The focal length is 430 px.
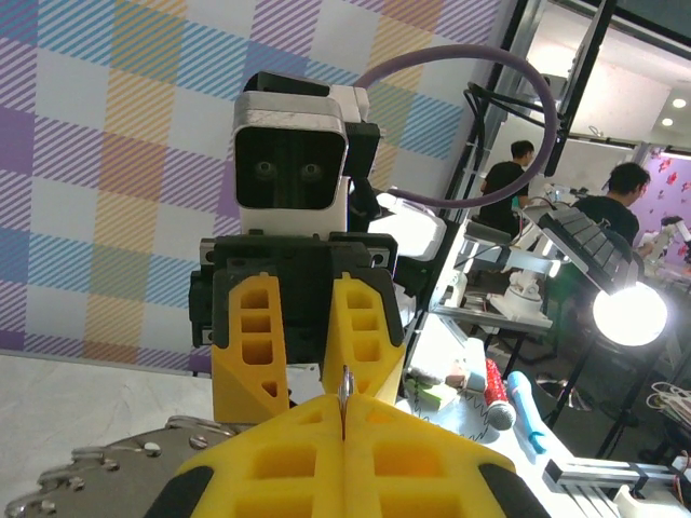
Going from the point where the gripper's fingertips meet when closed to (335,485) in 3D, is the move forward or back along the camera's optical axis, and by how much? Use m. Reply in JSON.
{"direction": "back", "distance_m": 0.033}

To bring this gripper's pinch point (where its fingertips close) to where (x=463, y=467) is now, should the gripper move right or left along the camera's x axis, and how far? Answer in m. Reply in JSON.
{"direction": "right", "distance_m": 0.018}

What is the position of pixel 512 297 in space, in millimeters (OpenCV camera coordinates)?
(543, 116, 1329)

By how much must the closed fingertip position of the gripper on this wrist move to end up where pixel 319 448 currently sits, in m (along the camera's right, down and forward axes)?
(-0.004, -0.004, -0.023)

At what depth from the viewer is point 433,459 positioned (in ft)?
0.226

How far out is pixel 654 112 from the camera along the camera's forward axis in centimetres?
396.1

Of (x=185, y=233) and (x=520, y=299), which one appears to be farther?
(x=520, y=299)

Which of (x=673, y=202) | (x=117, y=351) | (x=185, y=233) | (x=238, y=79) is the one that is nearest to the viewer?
(x=238, y=79)

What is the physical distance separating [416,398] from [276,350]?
68.7cm

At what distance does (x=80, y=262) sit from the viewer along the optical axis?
672 millimetres

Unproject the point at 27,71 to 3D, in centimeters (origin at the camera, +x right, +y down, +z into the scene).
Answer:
(-42.2, -25.5, 56.8)

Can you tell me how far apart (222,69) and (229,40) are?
4.0 cm

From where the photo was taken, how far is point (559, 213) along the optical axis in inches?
25.18

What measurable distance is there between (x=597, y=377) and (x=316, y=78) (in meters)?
3.414

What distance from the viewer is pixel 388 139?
2.278 ft

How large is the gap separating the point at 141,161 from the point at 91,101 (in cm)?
10.1

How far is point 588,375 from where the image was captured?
315.1cm

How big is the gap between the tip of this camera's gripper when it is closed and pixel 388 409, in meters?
0.015

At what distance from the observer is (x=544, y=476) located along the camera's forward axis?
68.6 centimetres

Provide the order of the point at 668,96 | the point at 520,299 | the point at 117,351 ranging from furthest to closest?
the point at 668,96 → the point at 520,299 → the point at 117,351

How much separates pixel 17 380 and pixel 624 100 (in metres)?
4.820

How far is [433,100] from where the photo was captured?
0.686 m

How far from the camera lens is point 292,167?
173mm

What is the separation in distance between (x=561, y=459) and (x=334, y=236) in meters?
0.711

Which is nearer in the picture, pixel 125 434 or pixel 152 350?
pixel 125 434

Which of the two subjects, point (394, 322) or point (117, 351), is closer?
point (394, 322)

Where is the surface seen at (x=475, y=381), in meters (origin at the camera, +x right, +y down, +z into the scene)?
(0.273, 0.243, 0.848)
